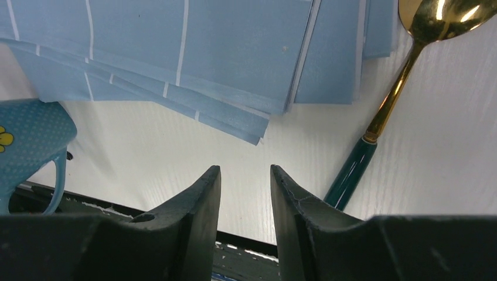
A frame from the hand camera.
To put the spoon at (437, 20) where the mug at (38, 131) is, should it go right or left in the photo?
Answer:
Left.
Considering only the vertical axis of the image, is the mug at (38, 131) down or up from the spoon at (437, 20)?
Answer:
Down.
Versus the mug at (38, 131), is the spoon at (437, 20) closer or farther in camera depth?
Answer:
Closer.
